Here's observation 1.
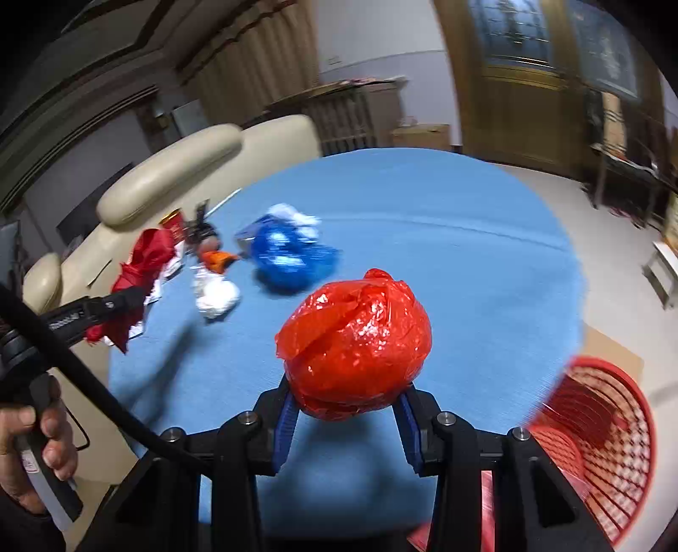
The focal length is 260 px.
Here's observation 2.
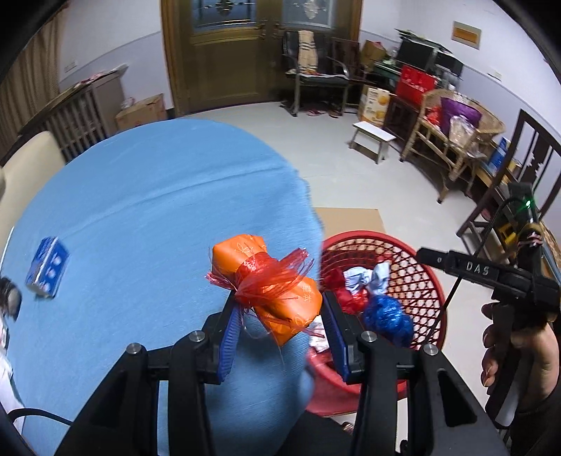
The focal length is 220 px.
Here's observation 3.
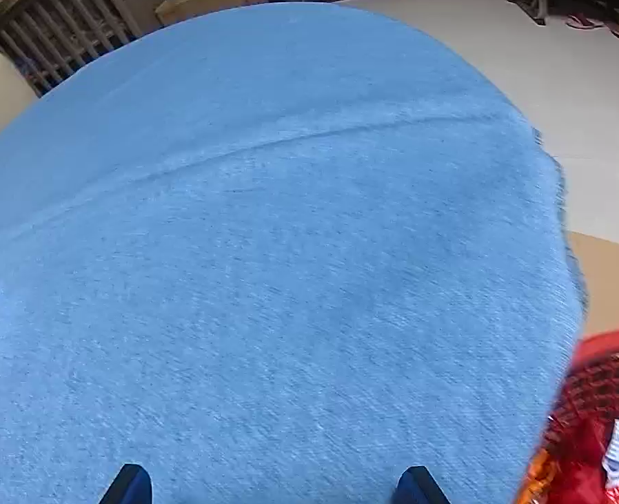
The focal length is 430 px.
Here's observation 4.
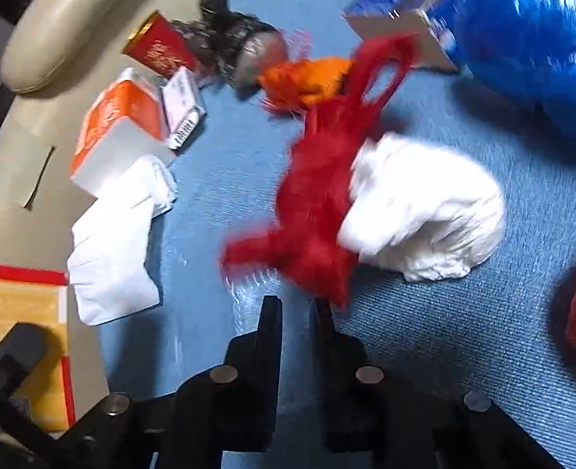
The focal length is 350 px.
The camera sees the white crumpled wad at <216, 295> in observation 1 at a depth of 292 millimetres.
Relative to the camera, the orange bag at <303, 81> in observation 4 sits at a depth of 195 millimetres.
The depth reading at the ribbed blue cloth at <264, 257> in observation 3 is 208 millimetres.
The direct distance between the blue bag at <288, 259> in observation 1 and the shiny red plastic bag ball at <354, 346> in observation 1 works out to 215 millimetres.
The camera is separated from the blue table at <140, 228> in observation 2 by 254 millimetres.
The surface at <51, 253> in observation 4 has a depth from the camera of 488 millimetres.
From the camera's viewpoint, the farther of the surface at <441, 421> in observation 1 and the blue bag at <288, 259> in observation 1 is the blue bag at <288, 259> in observation 1.
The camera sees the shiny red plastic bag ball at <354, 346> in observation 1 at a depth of 85 millimetres.
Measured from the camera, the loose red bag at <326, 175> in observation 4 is 121 millimetres away.
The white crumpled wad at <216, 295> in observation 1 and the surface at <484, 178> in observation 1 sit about 495 millimetres from each other.
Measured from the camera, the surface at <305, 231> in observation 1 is 361 millimetres away.
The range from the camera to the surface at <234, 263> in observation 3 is 212 millimetres.
